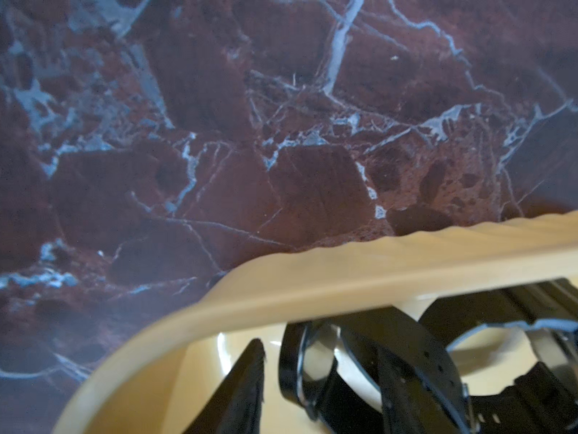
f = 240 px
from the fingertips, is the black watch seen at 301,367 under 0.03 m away yes
